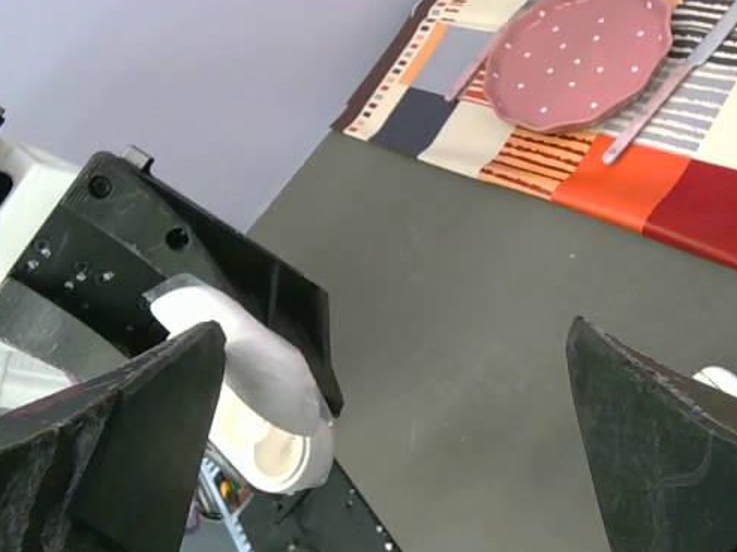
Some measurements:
From the lens, the point at x=128, y=313 is about 228 mm away.
Taking the point at x=45, y=352 as the reference, the point at x=583, y=208 is farther away by 301 mm.
Along the optical axis, the point at x=92, y=75 lies beyond the point at x=554, y=359 by 177 mm.
The picture puts the point at x=403, y=121 at a depth of 712 mm.
The point at x=554, y=359 and the point at x=480, y=503 are 130 mm apart.
The camera sees the point at x=480, y=503 at a depth of 468 mm.
